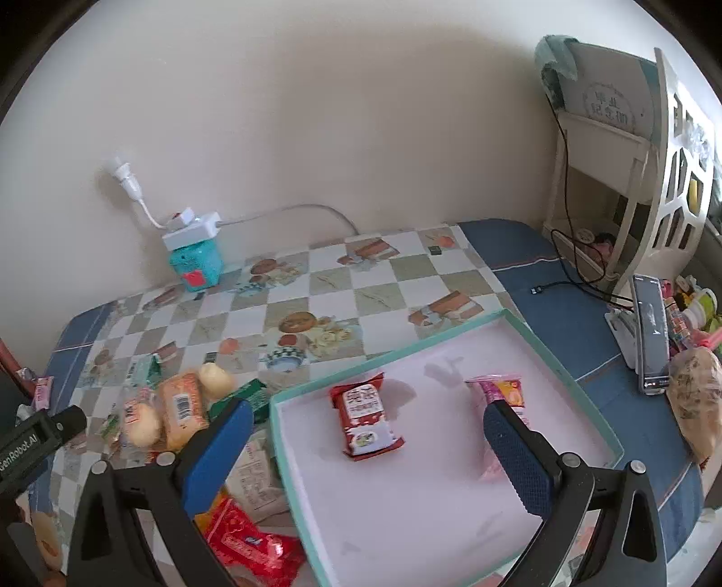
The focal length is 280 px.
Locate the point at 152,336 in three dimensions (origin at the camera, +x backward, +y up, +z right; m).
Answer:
(-0.382, -0.031, -0.376)

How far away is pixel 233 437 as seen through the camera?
83 millimetres

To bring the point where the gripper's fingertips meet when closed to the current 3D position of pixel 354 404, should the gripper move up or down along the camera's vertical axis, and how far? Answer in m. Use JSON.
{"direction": "down", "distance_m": 0.043}

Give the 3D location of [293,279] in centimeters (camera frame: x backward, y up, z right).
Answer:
(-44.3, 6.4, -11.9)

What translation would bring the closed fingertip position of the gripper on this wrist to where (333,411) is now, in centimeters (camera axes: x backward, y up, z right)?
(-14.2, -5.9, -3.4)

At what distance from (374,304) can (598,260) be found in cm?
47.5

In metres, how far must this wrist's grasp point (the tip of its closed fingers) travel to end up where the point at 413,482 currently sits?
0.143

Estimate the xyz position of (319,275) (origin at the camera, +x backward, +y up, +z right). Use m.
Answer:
(-0.445, 0.070, -0.076)

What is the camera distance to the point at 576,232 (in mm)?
520

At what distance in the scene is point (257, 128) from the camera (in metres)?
0.349

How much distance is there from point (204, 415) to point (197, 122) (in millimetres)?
445

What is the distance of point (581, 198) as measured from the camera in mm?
495

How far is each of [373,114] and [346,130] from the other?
0.053 meters

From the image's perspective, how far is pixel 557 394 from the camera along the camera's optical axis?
24.8 cm

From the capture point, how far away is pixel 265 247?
503mm

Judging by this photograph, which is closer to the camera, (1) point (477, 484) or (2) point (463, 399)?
(1) point (477, 484)

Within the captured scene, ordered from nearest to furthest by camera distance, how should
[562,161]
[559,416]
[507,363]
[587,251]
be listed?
1. [559,416]
2. [507,363]
3. [562,161]
4. [587,251]

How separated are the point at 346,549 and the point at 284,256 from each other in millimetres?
463

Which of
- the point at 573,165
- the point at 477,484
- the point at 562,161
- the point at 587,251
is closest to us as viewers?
the point at 477,484

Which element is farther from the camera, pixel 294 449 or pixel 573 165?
pixel 573 165

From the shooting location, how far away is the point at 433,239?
477mm

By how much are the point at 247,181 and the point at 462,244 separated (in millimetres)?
396

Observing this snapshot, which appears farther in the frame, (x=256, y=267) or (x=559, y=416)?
(x=256, y=267)

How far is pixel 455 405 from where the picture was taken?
0.262m

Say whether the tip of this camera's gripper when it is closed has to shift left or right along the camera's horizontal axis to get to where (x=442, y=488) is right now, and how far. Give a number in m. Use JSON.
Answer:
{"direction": "right", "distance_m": 0.066}

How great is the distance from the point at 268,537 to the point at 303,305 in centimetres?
30.6

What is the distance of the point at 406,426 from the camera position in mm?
253
